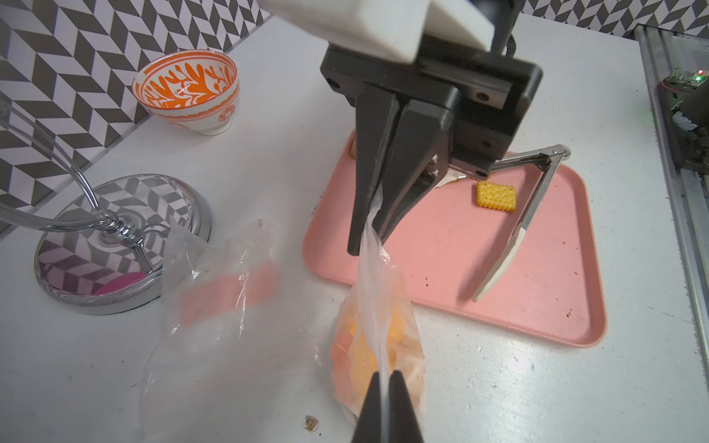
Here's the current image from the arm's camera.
from the camera's view, the bowl located at (187, 96) is, relative to the tray located at (501, 287), on the left.
Toward the bowl located at (187, 96), the tray located at (501, 287) must move in the image in this vertical direction: up.
